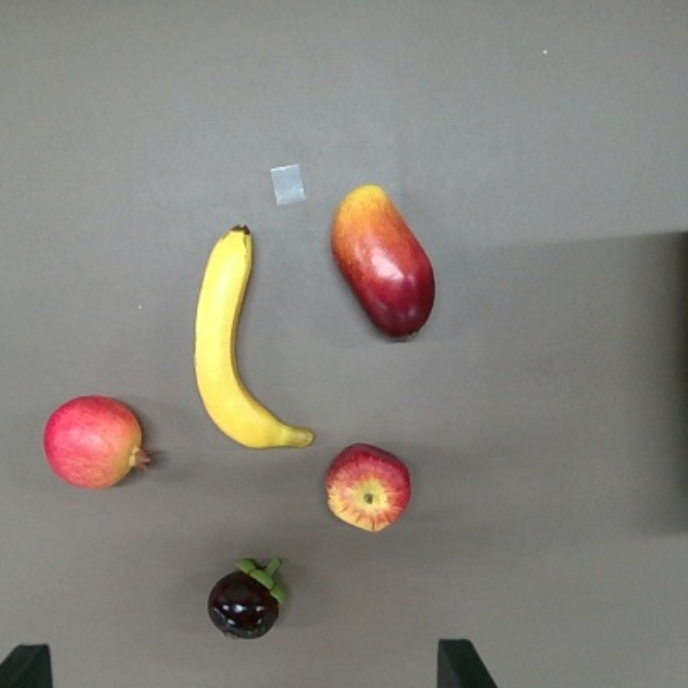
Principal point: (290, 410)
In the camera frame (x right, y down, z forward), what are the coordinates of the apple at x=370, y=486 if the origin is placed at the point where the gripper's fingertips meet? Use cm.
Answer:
[7.3, -0.2, 35.1]
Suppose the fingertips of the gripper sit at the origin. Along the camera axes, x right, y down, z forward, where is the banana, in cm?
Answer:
[-2.7, -5.4, 37.6]
